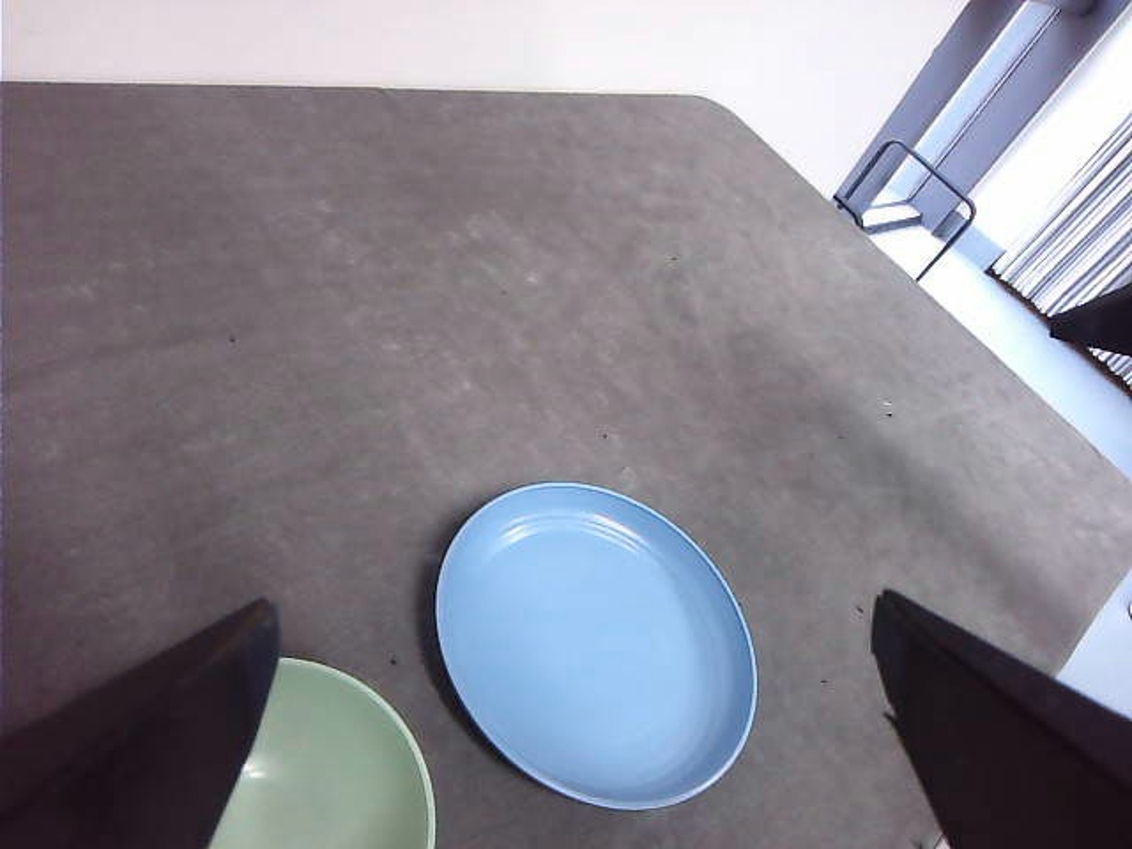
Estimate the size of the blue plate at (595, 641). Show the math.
Actual size ≈ 19.7 cm
Edges: (470, 520), (723, 772)
Size in pixels = √((723 − 470)² + (772 − 520)²) = 357 px
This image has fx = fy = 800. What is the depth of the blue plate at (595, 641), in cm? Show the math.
Distance from the camera = focal length × actual size / size in pixels = 800 × 19.7 / 357 = 44.1 cm
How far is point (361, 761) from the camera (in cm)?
36.6
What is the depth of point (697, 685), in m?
0.48
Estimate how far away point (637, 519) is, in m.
0.54
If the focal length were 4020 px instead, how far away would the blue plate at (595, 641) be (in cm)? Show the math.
Distance from the camera = focal length × actual size / size in pixels = 4020 × 19.7 / 357 = 221.8 cm
